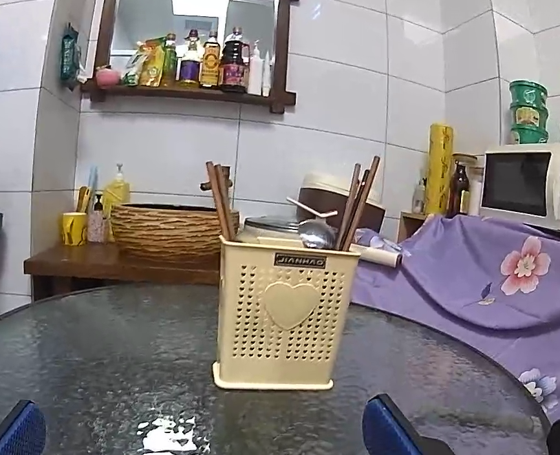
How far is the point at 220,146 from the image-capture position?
143.0 cm

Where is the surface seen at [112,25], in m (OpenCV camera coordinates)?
(-0.585, -0.796, 1.278)

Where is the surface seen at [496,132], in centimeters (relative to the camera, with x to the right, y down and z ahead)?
(81.1, -37.3, 129.1)

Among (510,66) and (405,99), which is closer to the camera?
(510,66)

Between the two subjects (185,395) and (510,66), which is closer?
(185,395)

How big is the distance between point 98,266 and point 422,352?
0.782m

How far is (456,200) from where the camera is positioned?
130.0cm

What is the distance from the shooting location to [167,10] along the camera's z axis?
1.344m

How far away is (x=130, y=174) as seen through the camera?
1.365 metres

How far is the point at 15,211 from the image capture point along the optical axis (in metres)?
0.921

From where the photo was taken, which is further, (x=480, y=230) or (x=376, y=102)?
(x=376, y=102)

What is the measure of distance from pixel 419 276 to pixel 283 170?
677 millimetres

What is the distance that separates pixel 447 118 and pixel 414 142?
208 millimetres

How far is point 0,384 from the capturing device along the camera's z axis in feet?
1.001

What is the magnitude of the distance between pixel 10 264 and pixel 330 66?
1339 millimetres

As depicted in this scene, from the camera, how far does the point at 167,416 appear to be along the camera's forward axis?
320 millimetres

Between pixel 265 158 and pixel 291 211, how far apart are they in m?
0.222

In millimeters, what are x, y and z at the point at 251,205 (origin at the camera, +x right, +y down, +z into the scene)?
(-105, -83, 1472)

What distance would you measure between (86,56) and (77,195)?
0.542 meters

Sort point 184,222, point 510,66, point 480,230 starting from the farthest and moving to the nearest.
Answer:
point 510,66 → point 480,230 → point 184,222

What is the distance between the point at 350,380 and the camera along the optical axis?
45.4 cm

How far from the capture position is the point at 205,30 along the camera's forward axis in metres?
1.384

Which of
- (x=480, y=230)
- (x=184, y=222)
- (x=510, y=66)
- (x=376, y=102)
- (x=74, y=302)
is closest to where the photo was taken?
(x=74, y=302)
